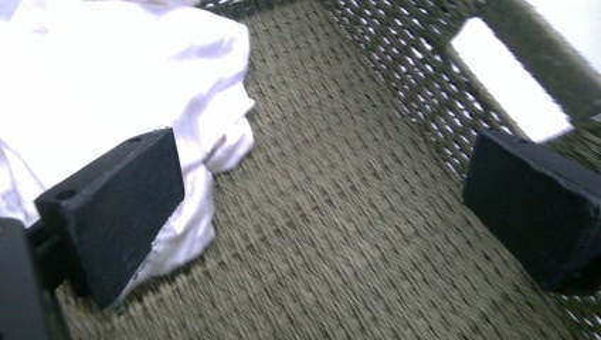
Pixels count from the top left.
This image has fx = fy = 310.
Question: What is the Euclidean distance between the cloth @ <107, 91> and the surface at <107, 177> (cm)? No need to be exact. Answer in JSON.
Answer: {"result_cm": 13}

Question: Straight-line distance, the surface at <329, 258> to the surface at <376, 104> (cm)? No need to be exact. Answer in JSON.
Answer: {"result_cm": 13}

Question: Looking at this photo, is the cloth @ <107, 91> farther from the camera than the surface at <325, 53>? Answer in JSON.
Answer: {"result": false}

